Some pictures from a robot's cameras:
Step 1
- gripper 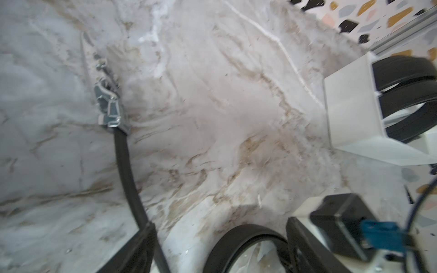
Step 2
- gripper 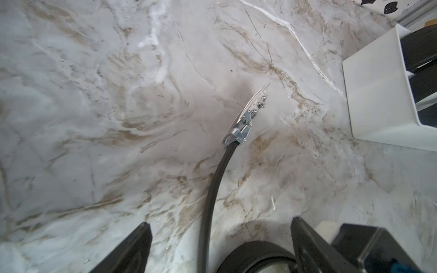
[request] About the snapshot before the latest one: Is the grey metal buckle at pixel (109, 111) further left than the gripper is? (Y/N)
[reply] Y
